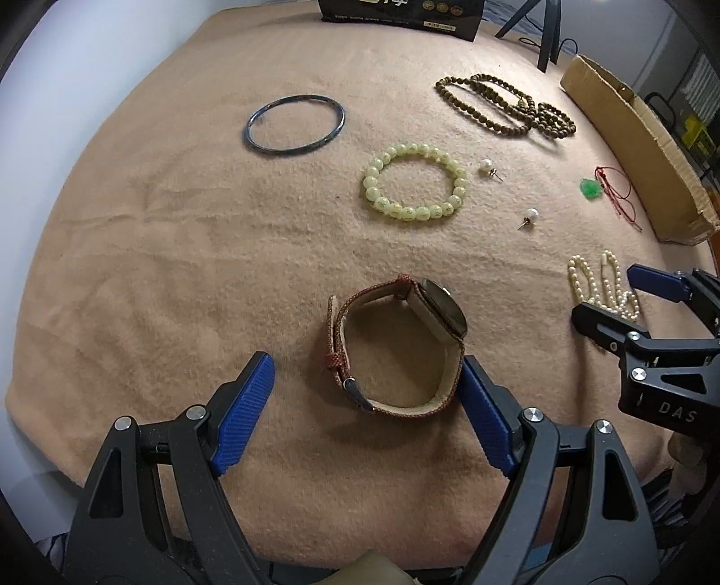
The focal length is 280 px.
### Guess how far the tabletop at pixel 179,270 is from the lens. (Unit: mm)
128 millimetres.

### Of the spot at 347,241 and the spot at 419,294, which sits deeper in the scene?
The spot at 347,241.

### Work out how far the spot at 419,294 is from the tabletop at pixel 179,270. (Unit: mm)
124 millimetres.

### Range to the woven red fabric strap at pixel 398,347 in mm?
119 millimetres.

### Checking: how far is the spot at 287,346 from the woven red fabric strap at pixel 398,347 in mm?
49 millimetres.

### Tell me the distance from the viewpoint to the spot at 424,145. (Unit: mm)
155 millimetres.

